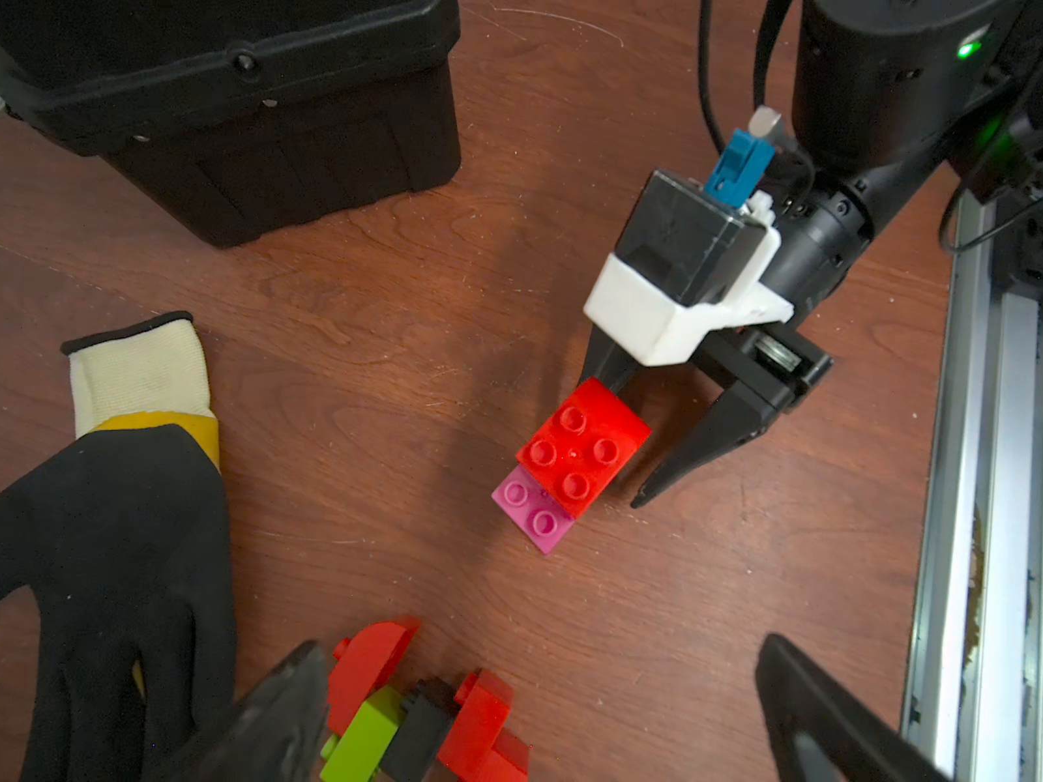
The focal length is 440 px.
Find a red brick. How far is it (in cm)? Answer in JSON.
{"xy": [583, 447], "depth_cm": 17.0}
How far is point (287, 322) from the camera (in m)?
0.287
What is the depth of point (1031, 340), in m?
0.284
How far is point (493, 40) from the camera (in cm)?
36.5
